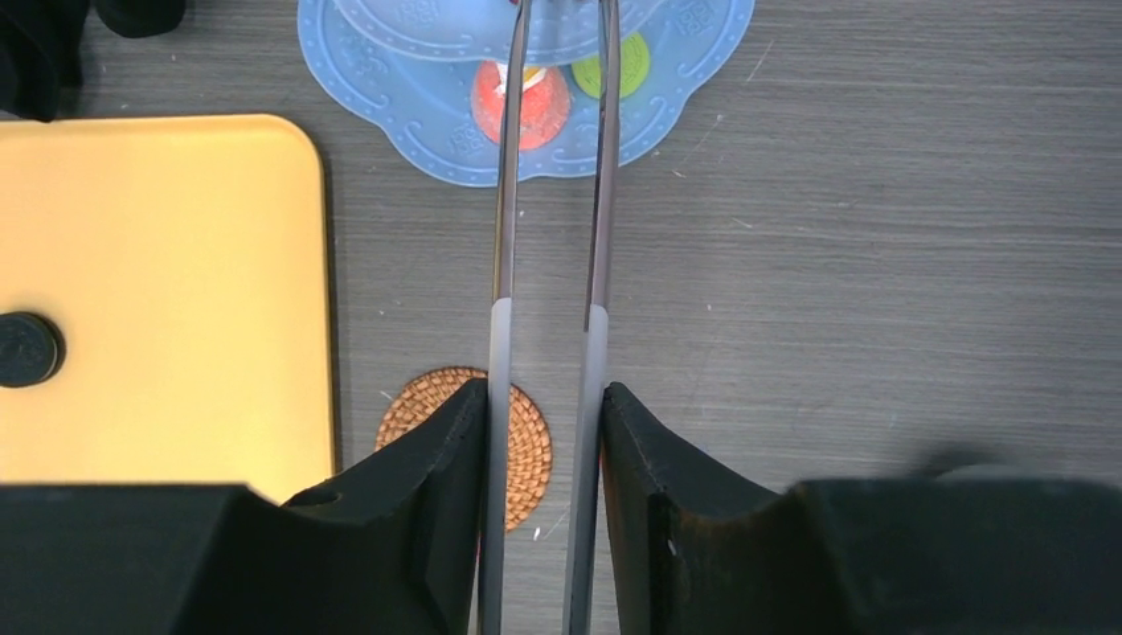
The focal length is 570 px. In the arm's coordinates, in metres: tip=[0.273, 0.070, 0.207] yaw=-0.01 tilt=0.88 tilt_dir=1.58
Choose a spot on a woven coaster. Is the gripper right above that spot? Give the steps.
Woven coaster: pixel (430, 389)
Where the gripper would land: (558, 355)
Offset right in the picture ≈ -0.076 m
Offset up in the picture ≈ -0.020 m
Picture right, in the arm's axes = (cos(yaw), sin(yaw)) = (cos(-0.01), sin(-0.01)) = (1.000, -0.010)
Picture up, in the arm's axes = (-sin(yaw), cos(yaw)) = (0.010, 1.000)
Move = offset right · picture right + offset up · picture up = -0.076 · (1.000, -0.010) + (-0.020) · (0.010, 1.000) = (-0.076, -0.019) m
Target = tip + move = (0.273, 0.070) + (-0.076, -0.019) = (0.197, 0.051) m
Length of the move = √((-0.076)² + (-0.019)²) = 0.078 m
Lined up (within 0.02 m)? 0.078 ≥ 0.02, so no
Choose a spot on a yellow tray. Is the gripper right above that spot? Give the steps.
Yellow tray: pixel (166, 252)
Where the gripper would land: (558, 355)
Offset right in the picture ≈ -0.237 m
Offset up in the picture ≈ 0.064 m
Picture right, in the arm's axes = (cos(yaw), sin(yaw)) = (cos(-0.01), sin(-0.01)) = (1.000, -0.010)
Picture up, in the arm's axes = (-sin(yaw), cos(yaw)) = (0.010, 1.000)
Move = offset right · picture right + offset up · picture up = -0.237 · (1.000, -0.010) + 0.064 · (0.010, 1.000) = (-0.236, 0.066) m
Target = tip + move = (0.273, 0.070) + (-0.236, 0.066) = (0.037, 0.136) m
Length of the move = √((-0.236)² + 0.066²) = 0.245 m
Lined up (within 0.02 m)? 0.245 ≥ 0.02, so no
